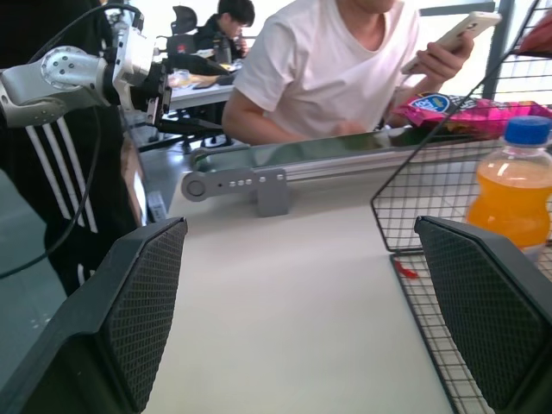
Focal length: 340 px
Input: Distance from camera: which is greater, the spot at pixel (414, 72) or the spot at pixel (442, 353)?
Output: the spot at pixel (414, 72)
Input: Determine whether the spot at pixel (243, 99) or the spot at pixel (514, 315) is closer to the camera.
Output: the spot at pixel (514, 315)
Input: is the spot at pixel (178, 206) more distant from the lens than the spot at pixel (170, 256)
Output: yes
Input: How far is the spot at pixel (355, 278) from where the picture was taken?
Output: 0.340 m
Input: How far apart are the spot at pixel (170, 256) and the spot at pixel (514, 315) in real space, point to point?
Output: 0.074 m
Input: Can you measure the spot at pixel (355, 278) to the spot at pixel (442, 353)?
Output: 0.103 m
